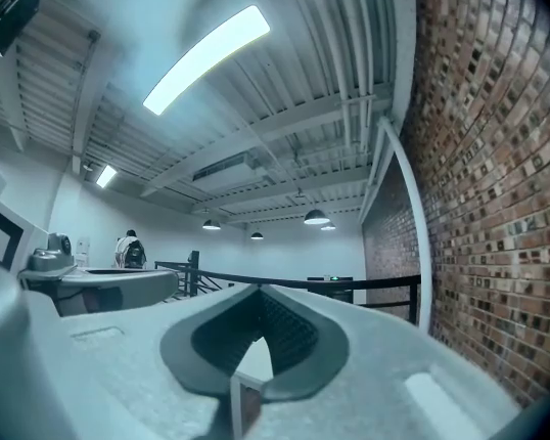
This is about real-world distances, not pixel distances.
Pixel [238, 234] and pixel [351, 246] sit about 4.499 m from each other.
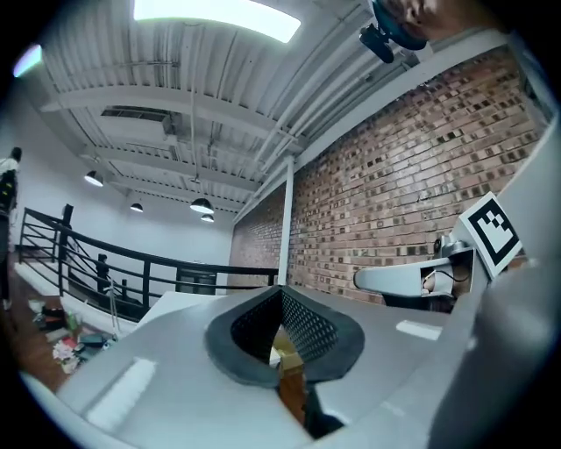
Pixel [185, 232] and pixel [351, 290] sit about 6.281 m from each other.
